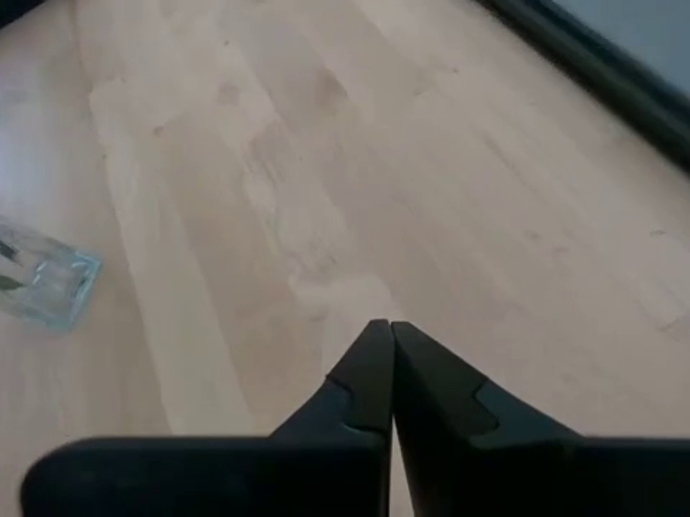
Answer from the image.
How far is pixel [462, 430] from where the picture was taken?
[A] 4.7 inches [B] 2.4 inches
B
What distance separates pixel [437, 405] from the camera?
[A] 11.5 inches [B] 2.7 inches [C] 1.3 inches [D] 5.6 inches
B
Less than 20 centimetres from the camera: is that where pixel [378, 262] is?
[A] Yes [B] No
B
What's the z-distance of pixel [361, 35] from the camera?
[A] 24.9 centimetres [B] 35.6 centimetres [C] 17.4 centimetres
B
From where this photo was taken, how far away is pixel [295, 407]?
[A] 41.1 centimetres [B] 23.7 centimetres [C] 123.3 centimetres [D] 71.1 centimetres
B
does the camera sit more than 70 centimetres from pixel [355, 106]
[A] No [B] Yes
A
